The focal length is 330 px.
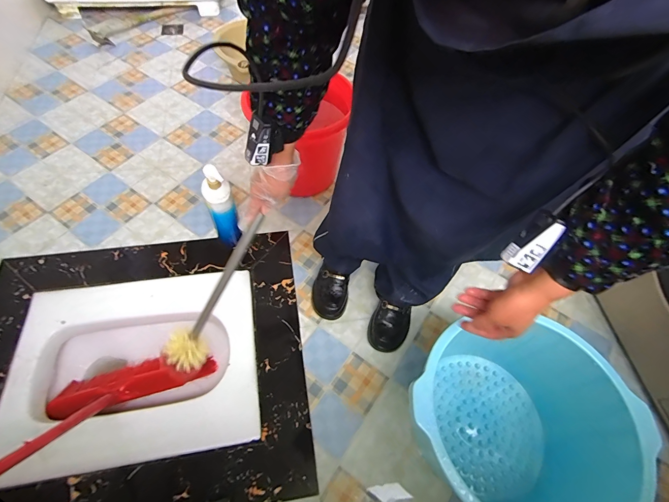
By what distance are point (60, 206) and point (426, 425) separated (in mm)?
1139

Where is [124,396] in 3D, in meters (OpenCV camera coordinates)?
(-0.477, 0.328, 0.724)

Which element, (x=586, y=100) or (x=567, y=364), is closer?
(x=586, y=100)

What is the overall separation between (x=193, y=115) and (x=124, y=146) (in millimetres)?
264

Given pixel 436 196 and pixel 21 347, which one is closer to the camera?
pixel 436 196

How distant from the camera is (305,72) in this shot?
1.216ft

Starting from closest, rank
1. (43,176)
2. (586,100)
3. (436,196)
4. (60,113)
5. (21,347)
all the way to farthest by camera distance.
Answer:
1. (586,100)
2. (436,196)
3. (21,347)
4. (43,176)
5. (60,113)

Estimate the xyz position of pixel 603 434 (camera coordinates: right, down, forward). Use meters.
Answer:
(0.460, 0.314, 0.588)

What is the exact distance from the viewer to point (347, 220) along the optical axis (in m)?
0.52

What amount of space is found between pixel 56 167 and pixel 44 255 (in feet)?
1.08

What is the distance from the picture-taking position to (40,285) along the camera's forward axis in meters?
0.82

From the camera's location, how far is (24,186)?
96.7 cm

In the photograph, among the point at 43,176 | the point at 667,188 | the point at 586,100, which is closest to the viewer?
the point at 667,188

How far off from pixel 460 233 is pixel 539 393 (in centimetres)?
43.9

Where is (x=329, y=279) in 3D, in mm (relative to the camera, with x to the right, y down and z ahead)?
(-15, 73, 843)

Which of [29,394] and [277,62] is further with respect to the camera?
[29,394]

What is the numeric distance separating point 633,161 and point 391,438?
2.130ft

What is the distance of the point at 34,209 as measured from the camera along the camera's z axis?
3.075 ft

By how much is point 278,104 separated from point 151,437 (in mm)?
717

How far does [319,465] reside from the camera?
2.232 ft

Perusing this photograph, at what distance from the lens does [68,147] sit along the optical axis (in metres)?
1.06

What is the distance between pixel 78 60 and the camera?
1.36 m

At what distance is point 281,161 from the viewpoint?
479mm
